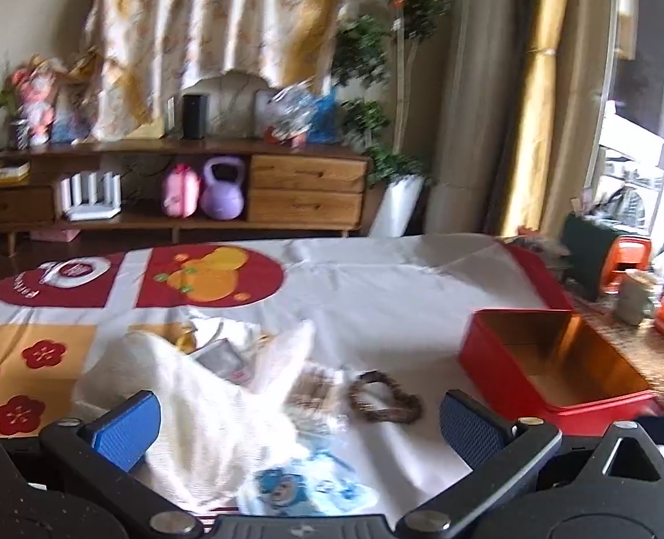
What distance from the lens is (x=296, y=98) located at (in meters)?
1.80

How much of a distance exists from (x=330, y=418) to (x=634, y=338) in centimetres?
59.8

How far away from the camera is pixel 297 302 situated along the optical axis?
589 mm

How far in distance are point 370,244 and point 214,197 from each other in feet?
3.73

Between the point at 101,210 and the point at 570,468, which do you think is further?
the point at 101,210

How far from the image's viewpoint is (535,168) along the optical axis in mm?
1769

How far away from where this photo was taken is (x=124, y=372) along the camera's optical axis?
0.993ft

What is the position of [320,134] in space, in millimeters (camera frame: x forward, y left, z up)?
(2063, 51, 664)

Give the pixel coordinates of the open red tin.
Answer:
(560,368)

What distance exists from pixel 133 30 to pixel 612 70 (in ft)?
7.02

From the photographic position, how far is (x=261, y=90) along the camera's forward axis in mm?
1933

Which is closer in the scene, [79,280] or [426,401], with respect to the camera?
[426,401]

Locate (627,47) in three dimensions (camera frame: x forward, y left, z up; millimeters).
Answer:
(1979, -1871, 1398)

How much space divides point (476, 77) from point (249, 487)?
6.410 ft

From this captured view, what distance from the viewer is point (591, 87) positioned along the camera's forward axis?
1575mm

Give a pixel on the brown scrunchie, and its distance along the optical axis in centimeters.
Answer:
[383,397], 42.3 centimeters

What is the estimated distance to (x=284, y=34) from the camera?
1.76 meters

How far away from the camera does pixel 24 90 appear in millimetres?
1488
